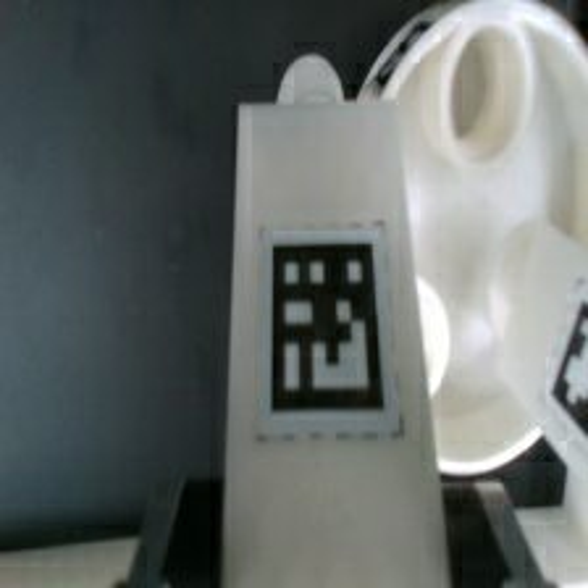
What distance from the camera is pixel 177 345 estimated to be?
18.5 centimetres

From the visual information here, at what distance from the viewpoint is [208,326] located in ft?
0.60

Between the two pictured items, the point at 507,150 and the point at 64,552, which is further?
the point at 64,552

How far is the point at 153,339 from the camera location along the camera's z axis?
18.4cm

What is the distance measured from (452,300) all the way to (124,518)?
0.16m

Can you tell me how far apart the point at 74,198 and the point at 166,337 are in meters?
0.05

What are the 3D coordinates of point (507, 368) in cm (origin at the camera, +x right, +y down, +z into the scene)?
(8.1, 1.7, 16.1)

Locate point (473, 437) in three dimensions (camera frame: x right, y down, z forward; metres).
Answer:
(0.076, 0.036, 0.181)

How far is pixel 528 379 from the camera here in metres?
0.15

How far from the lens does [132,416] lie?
7.51 inches

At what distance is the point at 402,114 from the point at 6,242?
0.17 metres

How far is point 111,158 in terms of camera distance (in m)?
0.17

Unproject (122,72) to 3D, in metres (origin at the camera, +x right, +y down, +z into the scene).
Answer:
(-0.069, -0.048, 0.163)

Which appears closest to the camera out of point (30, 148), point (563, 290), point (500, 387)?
point (563, 290)

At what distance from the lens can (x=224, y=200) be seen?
174 millimetres

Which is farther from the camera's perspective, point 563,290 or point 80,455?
point 80,455

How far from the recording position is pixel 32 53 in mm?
161

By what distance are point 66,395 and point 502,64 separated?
200 millimetres

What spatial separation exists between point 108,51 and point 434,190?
134 mm

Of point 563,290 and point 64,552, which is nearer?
point 563,290

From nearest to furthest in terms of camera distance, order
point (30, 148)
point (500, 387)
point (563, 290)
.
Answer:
point (563, 290) → point (30, 148) → point (500, 387)

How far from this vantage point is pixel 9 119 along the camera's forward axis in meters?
0.17
